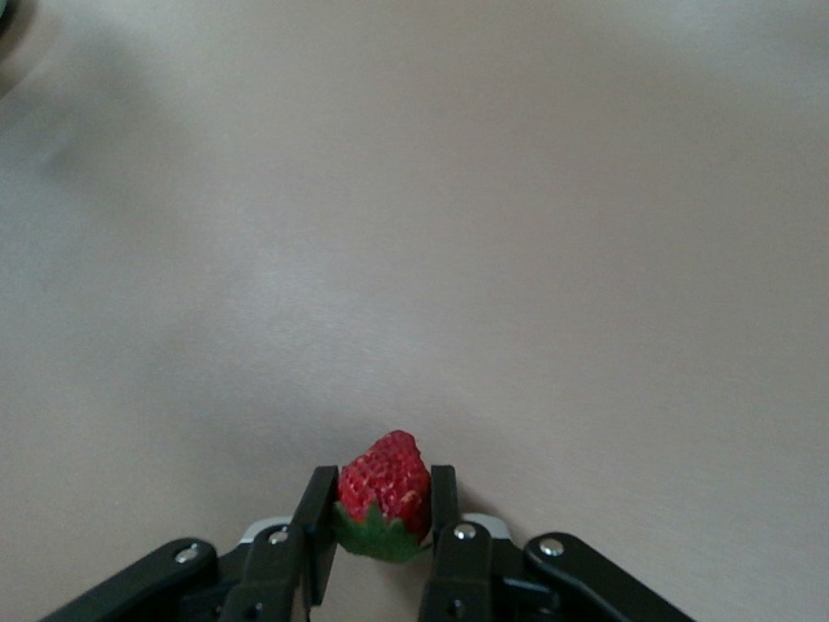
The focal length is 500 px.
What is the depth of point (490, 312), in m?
0.20
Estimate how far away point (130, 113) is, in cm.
31.5
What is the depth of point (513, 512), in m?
0.17
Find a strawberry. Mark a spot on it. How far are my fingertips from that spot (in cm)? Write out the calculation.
Where the fingertips would meet: at (384, 495), depth ≈ 16.4 cm
Strawberry: at (384, 515), depth ≈ 13.6 cm
Ahead = object depth − fingertip depth = 13.6 − 16.4 = -2.8 cm
Right of the fingertips ≈ 0.2 cm
Down from the fingertips ≈ -0.5 cm
Straight-line distance = √(ahead² + right² + down²) = √((-2.8)² + 0.2² + (-0.5)²) = 2.9 cm
